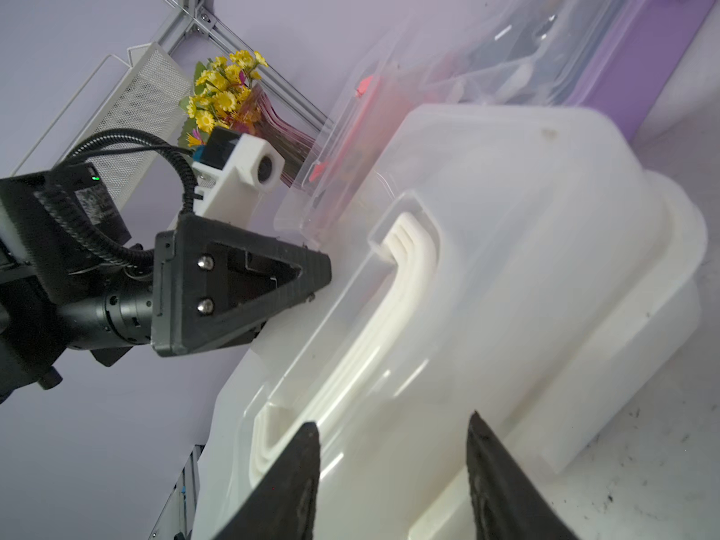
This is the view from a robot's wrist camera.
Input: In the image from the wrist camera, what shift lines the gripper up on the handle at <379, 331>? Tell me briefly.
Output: You'd go 0.4 cm left and 2.2 cm up.
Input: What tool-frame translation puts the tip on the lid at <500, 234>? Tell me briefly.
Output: About 3.4 cm right, 5.3 cm up and 2.7 cm forward.
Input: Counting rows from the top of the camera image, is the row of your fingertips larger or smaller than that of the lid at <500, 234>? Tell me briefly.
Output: The row number is larger for the fingertips.
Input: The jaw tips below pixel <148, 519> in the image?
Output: No.
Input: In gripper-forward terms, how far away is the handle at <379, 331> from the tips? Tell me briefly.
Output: Looks like 2.1 cm.
